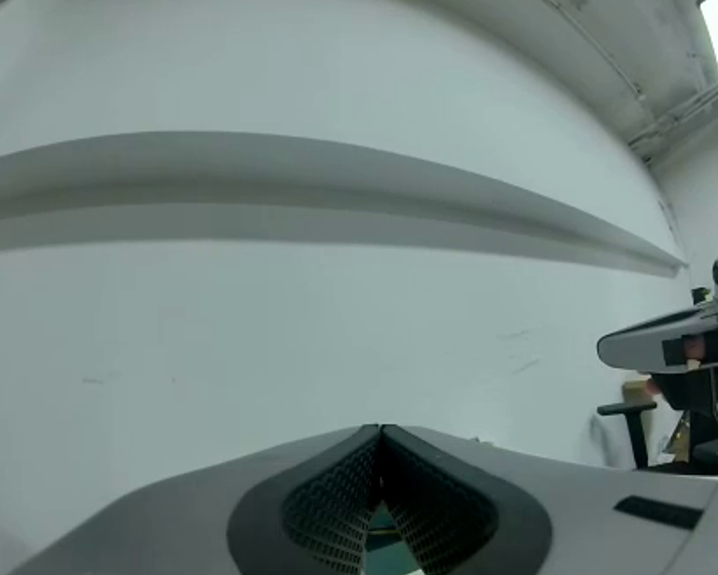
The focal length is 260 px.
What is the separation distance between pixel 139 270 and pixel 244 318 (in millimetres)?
255

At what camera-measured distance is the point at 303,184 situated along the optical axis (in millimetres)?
635

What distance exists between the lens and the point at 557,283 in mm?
838

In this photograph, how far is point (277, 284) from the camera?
1.816 feet

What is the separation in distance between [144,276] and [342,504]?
605mm

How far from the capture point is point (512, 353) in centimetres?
68.7

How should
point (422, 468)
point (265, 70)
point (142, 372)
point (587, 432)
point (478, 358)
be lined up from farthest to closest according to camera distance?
point (587, 432) → point (478, 358) → point (265, 70) → point (142, 372) → point (422, 468)

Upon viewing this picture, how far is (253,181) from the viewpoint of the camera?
59.9 centimetres

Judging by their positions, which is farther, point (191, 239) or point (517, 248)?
point (517, 248)

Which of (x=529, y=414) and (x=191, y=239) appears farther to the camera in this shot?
(x=529, y=414)

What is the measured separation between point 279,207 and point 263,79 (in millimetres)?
300

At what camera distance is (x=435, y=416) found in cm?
57.1

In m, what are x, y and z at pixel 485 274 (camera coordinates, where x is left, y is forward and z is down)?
(-0.376, 0.731, -0.040)

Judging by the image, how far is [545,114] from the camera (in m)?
0.893

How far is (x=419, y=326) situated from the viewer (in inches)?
24.48

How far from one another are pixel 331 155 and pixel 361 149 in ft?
0.226

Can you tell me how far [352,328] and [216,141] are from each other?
499 millimetres

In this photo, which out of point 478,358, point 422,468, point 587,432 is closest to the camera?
point 422,468

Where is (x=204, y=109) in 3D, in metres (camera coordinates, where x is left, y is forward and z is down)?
(0.312, 0.433, -0.353)

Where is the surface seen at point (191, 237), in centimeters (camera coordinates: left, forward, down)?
(36.5, 52.6, -10.9)

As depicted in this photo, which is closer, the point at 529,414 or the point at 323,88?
the point at 323,88

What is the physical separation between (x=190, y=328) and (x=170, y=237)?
206 millimetres

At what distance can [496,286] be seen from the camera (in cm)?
73.3
